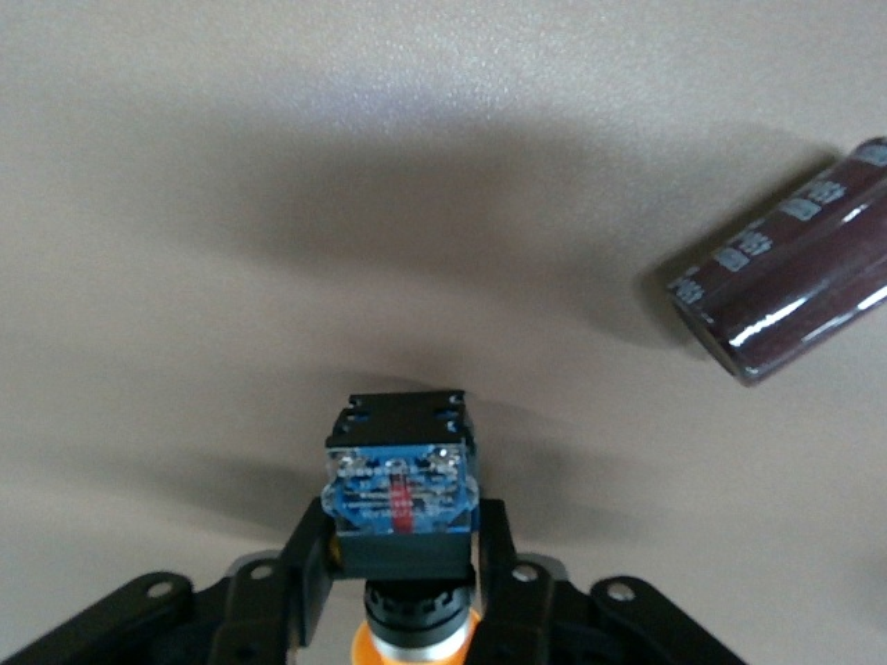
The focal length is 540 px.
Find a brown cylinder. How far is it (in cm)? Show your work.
Pixel: (797, 263)
Endpoints: (772, 210), (850, 322)
Span in pixels = √((850 − 772)² + (322 − 210)²) = 136 px
Real span ≈ 2.8 cm
Depth = focal length × real span ÷ span in pixels = 540 × 2.8 ÷ 136 = 11.1 cm
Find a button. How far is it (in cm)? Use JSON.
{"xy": [401, 486], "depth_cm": 12.7}
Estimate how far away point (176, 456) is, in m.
0.157
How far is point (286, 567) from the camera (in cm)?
12.0
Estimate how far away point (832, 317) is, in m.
0.110
